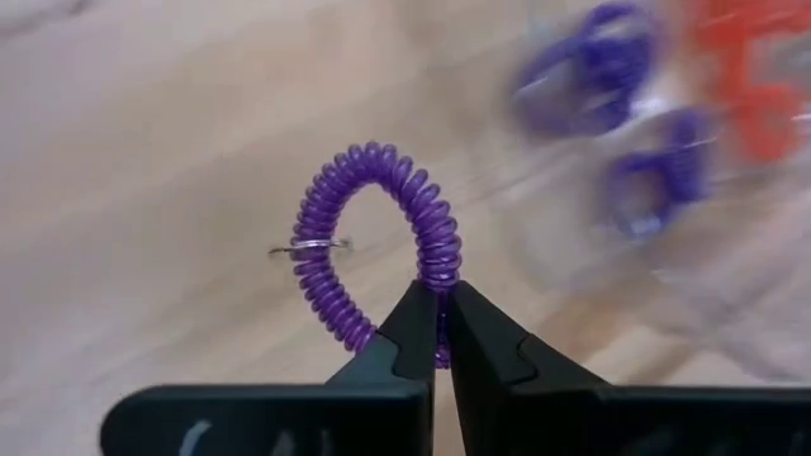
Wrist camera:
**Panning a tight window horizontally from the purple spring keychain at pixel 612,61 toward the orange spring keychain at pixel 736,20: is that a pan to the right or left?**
right

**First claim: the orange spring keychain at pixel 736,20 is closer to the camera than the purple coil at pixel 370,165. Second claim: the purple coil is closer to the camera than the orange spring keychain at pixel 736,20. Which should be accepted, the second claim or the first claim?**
the second claim

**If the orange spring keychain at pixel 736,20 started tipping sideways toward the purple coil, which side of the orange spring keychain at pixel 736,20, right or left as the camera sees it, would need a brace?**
left

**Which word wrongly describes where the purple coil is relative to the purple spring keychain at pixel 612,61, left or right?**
right

